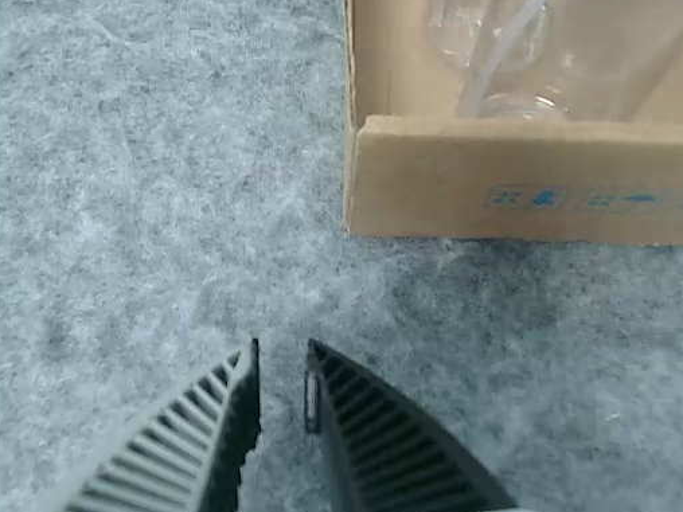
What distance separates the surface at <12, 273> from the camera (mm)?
166 mm

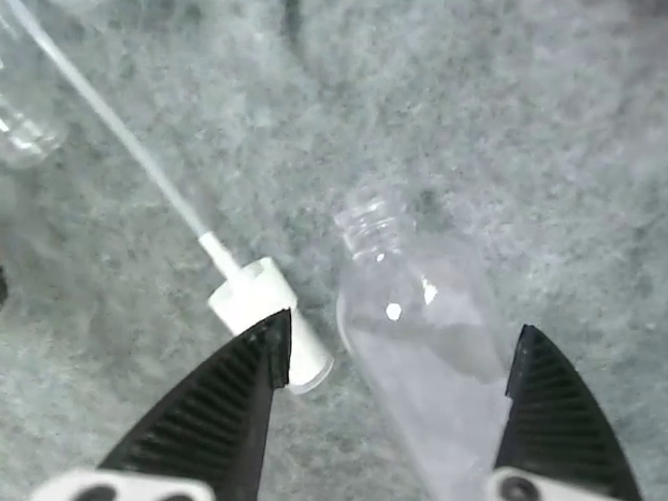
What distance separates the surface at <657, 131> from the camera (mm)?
122 mm

